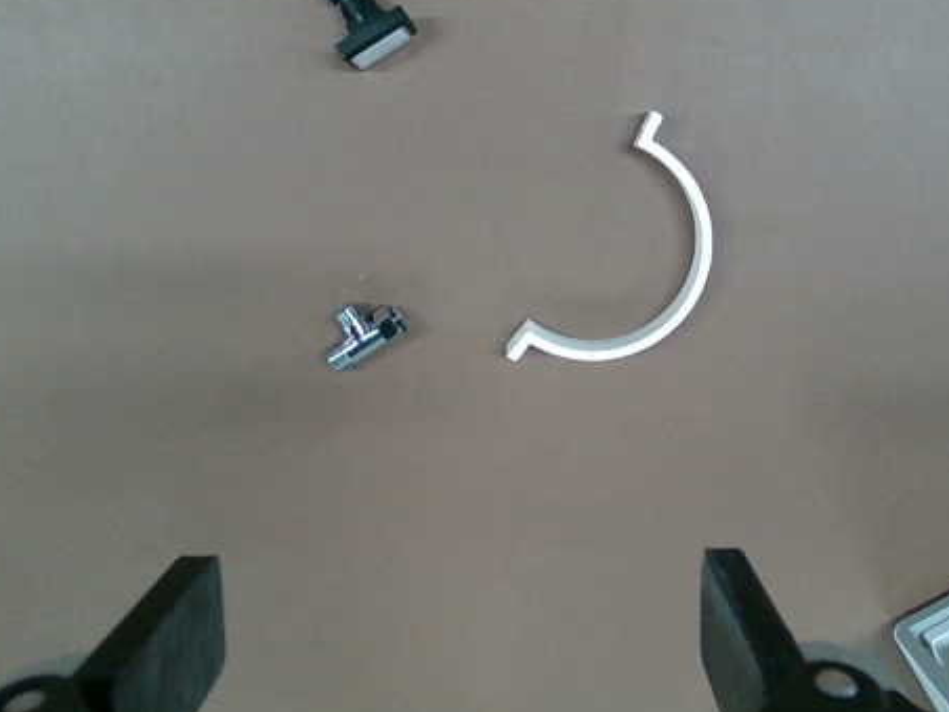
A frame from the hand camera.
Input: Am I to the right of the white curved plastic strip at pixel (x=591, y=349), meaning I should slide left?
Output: no
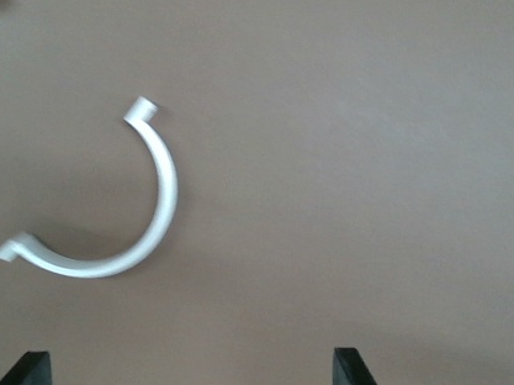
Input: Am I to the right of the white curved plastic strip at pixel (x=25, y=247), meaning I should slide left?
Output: yes
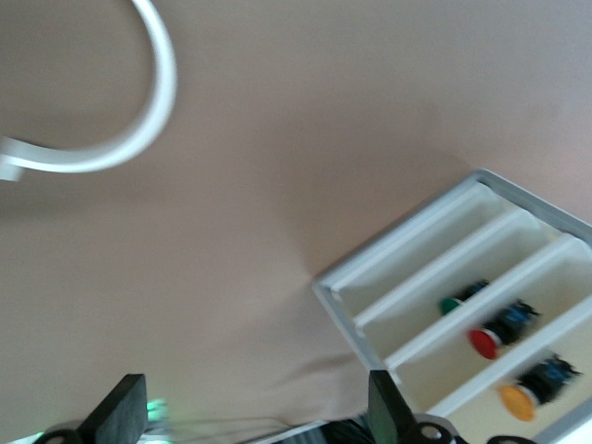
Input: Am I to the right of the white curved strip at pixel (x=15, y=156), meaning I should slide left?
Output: yes
